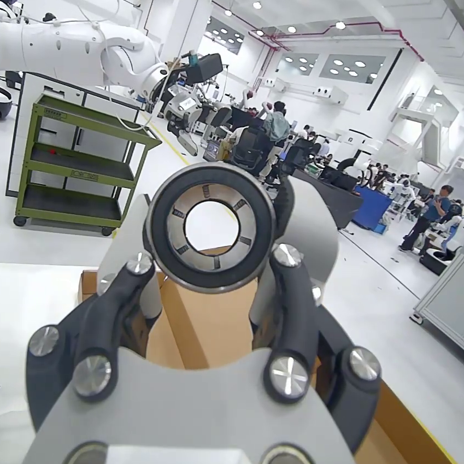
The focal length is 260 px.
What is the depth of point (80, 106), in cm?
158.6
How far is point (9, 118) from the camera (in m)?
2.883
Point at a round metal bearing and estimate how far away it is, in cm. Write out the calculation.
Pixel: (178, 254)
Edge pixels: (199, 291), (220, 163)
Span in the image = sqrt((220 - 199)^2 + (291 - 163)^2) = 130 px
Real span ≈ 5.1 cm
Distance from the camera = focal length * real span / span in the image = 260 * 5.1 / 130 = 10.2 cm
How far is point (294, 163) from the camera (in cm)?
396.5
